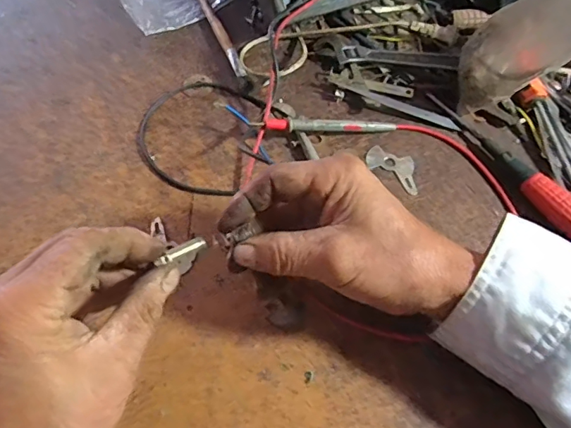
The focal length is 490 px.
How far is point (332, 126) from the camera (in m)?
0.399
